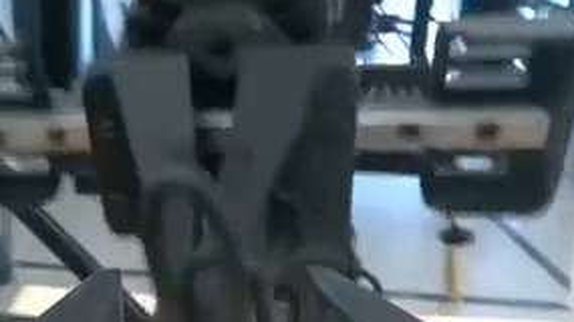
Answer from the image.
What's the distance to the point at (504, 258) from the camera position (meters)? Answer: 3.502 meters.
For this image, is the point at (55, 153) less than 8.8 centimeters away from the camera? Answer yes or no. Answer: No.
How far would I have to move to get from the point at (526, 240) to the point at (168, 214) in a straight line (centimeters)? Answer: 385.4 centimeters.
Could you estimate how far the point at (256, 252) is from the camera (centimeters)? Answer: 14.4 centimeters.
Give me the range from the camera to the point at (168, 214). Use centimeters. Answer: 13.8 centimeters.
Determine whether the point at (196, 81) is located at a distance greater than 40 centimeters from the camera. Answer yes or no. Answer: No.
